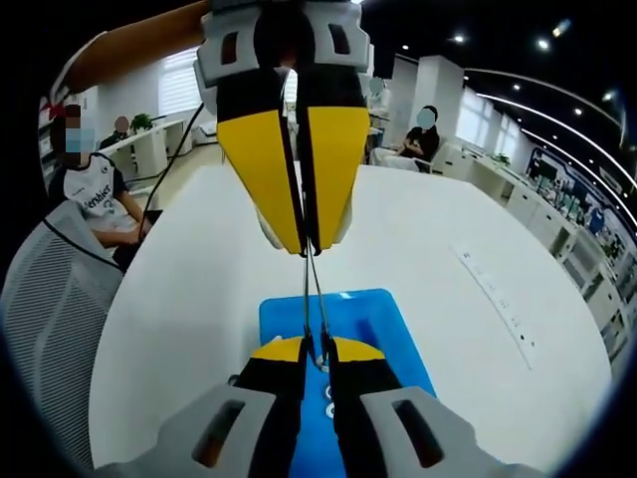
What distance separates point (287, 240) from the camera?

Point (287, 240) appears at a camera distance of 6.4 centimeters.

What distance separates point (211, 142) from the camera?

Point (211, 142) appears at a camera distance of 365.9 centimeters.

What distance separates point (458, 134) from the camera?

Point (458, 134) appears at a camera distance of 348.8 centimeters.

